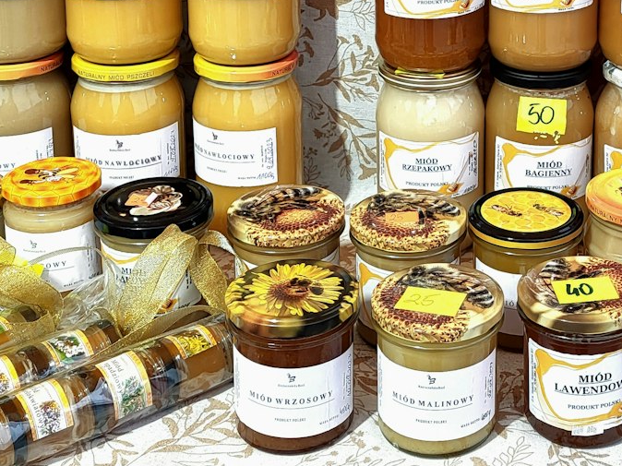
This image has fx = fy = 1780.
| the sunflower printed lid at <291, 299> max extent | 88 millimeters |
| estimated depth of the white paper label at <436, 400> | 1173 millimeters |
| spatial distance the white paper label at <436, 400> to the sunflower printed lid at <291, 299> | 116 millimeters |
